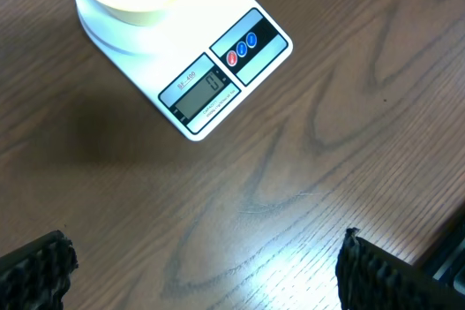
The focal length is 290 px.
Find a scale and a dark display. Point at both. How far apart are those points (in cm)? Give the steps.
Scale: pixel (197, 59), depth ≈ 29.0 cm
Dark display: pixel (210, 85), depth ≈ 29.1 cm
Offset in the image plane ≈ 2.9 cm
Depth offset = 29.1 - 29.0 = 0.1 cm
Total distance = √(offset in the image plane² + depth offset²) = √(2.9² + 0.1²) = 2.9 cm
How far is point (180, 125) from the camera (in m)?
0.29
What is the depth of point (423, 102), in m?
0.31
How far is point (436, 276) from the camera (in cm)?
28.1
